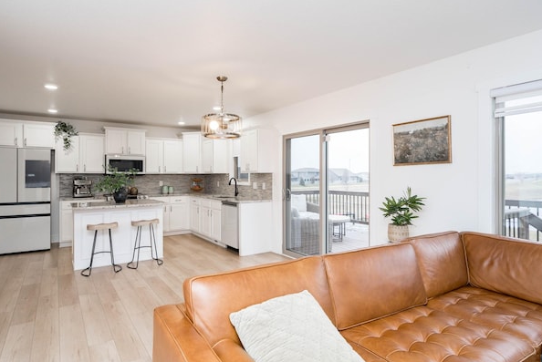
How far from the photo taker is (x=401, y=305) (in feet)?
6.52

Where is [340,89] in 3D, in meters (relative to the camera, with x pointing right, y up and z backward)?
(0.95, 1.24, -4.12)

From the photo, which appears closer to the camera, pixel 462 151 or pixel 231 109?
pixel 462 151

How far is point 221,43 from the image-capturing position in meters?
2.68

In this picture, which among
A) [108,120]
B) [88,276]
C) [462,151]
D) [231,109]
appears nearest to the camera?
[462,151]

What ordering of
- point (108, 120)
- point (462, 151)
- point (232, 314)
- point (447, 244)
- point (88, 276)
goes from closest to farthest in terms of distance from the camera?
point (232, 314) < point (447, 244) < point (462, 151) < point (88, 276) < point (108, 120)

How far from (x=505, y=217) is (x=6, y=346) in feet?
14.1

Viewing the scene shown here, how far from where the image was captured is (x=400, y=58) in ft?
10.0

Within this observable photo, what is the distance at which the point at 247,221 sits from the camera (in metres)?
5.17

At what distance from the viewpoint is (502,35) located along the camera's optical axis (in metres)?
2.55

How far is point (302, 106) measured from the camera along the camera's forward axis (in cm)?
480

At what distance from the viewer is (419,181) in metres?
3.26

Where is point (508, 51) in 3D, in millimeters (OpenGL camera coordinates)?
(2052, 1119, -2630)

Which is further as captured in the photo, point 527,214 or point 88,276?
point 88,276

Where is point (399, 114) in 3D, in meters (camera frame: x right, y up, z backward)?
(1.45, 0.75, -3.44)

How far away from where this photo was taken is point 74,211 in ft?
13.9

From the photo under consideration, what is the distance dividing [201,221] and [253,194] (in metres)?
1.41

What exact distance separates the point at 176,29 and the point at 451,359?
9.16 ft

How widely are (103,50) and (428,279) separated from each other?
3.39 meters

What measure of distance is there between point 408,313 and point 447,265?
65 centimetres

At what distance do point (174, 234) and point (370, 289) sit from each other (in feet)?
19.0

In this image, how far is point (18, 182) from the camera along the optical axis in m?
5.14

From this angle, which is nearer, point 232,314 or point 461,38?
point 232,314
